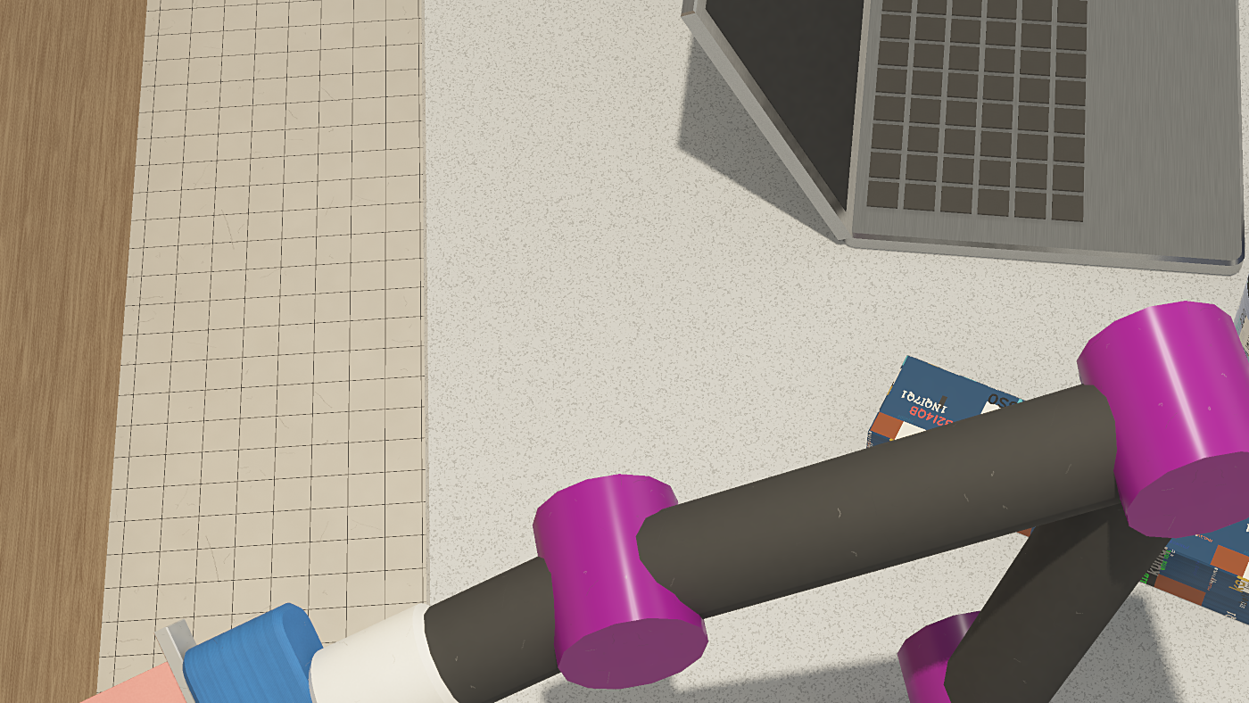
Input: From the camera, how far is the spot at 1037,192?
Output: 1.25 meters
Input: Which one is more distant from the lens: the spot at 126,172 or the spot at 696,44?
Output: The spot at 126,172
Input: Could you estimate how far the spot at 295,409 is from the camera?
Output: 2.01 meters
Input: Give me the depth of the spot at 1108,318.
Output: 1.22 meters
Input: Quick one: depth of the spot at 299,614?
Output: 0.91 meters
